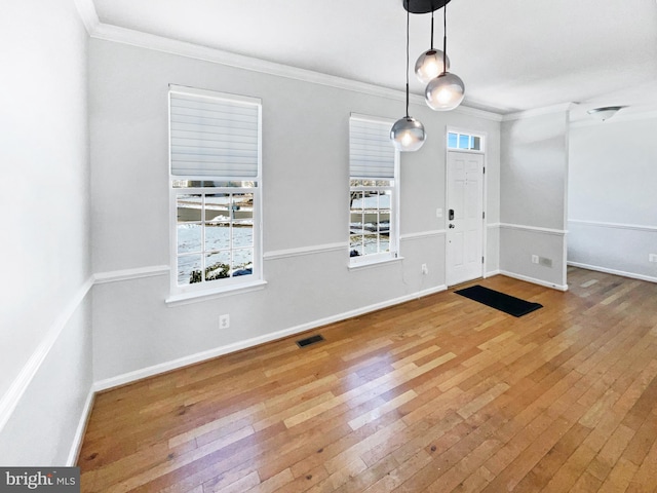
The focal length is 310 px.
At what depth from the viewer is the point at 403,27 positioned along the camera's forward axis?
2270 millimetres

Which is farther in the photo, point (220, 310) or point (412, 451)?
point (220, 310)

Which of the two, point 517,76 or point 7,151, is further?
point 517,76

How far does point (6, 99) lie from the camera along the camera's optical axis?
100 cm

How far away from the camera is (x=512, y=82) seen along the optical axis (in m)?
3.48

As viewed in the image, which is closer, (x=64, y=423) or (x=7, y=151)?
(x=7, y=151)

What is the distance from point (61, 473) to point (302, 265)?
2.22 m

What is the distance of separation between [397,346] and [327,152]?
81.9 inches

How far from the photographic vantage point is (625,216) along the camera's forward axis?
5109 millimetres

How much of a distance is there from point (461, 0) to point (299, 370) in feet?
9.43

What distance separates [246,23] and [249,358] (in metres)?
2.66

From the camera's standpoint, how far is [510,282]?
4855 mm

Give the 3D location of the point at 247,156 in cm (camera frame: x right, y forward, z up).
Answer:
(-74, 284, 82)

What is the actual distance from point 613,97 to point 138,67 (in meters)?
5.29

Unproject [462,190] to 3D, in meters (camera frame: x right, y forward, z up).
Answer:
(2.01, 4.64, 0.84)

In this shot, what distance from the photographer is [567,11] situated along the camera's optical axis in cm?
209

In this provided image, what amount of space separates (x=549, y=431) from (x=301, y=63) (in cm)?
340

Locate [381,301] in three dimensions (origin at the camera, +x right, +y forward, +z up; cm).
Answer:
(66, 387, -69)

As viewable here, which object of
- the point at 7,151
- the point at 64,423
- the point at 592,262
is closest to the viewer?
the point at 7,151

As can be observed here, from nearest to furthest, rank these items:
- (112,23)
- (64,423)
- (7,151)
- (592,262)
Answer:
1. (7,151)
2. (64,423)
3. (112,23)
4. (592,262)

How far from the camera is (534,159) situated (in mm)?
4691

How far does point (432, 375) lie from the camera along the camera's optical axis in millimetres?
2502

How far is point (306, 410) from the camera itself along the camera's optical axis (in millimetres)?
2123
